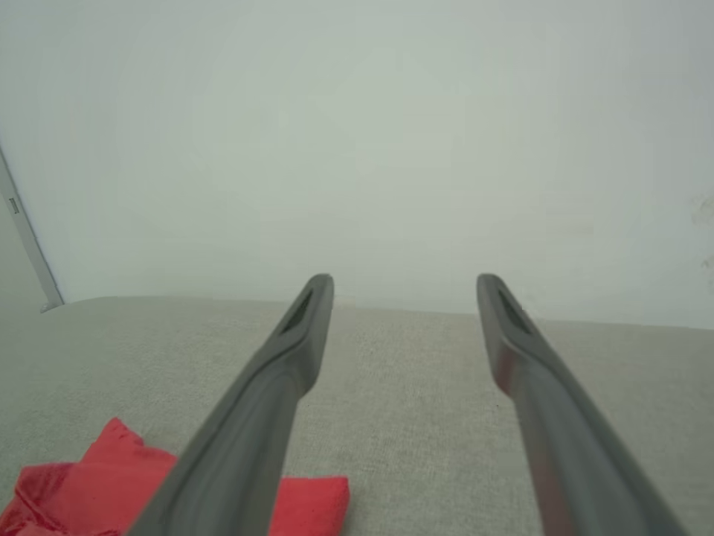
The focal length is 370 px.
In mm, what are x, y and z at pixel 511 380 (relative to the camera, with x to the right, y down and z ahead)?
(34, 25, 78)

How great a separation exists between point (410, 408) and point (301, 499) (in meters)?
0.113

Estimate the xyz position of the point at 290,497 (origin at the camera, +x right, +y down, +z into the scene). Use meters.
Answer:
(-0.044, 0.152, 0.246)

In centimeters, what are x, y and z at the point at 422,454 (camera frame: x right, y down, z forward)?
(4.9, 14.0, 27.0)

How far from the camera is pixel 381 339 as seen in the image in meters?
0.430

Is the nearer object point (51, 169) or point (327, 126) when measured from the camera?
point (327, 126)

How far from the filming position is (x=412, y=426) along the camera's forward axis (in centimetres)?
29.6

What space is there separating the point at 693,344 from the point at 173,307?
27.63 inches

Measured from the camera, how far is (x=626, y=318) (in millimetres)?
571

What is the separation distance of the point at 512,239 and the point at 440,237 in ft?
0.401

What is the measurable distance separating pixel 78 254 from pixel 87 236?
7.4 cm

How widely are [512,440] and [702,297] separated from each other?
1.693 ft

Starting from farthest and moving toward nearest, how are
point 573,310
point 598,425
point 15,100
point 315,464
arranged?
point 15,100, point 573,310, point 315,464, point 598,425

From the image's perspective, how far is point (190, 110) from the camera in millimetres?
713

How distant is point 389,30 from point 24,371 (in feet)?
2.184

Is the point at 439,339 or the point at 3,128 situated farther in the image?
the point at 3,128

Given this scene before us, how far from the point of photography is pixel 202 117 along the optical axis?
0.710m

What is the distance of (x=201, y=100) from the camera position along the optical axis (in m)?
0.698

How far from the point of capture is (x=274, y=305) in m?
0.581

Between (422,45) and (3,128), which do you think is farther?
(3,128)

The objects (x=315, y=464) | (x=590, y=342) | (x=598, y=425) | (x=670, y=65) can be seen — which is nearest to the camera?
(x=598, y=425)

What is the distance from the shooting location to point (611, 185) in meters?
0.515

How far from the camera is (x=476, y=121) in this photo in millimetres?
551
